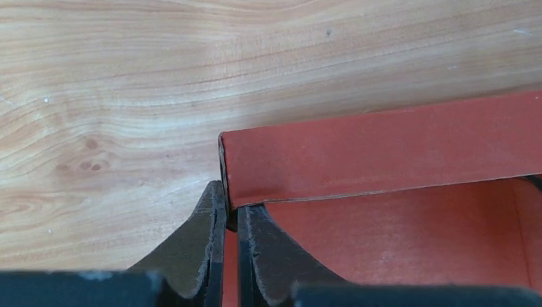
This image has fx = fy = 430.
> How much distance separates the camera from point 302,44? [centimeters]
19.8 centimetres
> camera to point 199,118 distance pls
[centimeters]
20.1 centimetres
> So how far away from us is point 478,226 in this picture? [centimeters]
19.3 centimetres
